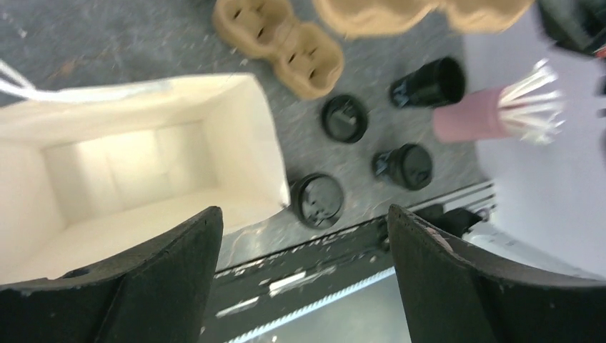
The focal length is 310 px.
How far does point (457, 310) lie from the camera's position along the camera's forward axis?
8.0cm

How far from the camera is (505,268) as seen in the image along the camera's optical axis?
7.5 centimetres

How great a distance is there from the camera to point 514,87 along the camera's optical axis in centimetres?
60.0

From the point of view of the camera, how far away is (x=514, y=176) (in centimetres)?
78.4

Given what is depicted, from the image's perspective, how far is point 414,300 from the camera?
0.368ft

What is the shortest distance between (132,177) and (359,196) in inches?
16.08

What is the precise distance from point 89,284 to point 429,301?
92 mm

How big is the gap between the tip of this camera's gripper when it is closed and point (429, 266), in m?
0.067

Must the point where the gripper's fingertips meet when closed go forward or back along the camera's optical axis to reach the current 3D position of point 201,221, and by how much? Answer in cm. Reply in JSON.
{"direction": "back", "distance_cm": 2.8}

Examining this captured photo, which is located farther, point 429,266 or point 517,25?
point 517,25

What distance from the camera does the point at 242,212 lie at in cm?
26.1

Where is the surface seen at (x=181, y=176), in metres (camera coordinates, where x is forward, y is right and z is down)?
(0.475, -0.195, 0.006)

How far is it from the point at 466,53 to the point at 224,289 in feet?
2.583

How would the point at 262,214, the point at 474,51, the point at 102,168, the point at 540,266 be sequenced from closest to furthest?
the point at 262,214 < the point at 102,168 < the point at 540,266 < the point at 474,51

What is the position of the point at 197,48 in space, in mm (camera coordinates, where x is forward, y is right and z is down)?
(483, -174, -195)

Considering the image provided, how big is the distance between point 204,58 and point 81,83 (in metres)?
0.173

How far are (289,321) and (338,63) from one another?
1.528ft

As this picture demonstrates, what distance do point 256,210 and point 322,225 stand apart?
232mm

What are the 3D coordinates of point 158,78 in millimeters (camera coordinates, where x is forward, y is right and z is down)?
(459, -224, -140)

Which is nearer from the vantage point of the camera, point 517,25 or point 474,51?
point 517,25

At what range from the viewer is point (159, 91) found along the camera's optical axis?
218mm

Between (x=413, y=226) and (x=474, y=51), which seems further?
(x=474, y=51)

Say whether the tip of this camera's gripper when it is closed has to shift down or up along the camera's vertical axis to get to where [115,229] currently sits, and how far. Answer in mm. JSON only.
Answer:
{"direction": "down", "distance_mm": 49}

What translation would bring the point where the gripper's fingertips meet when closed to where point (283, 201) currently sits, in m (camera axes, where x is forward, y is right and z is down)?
(0.116, -0.019, 0.006)

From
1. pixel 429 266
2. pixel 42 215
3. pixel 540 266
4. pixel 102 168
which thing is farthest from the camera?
pixel 540 266

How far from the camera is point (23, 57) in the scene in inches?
15.25

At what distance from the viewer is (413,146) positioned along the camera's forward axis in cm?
56.5
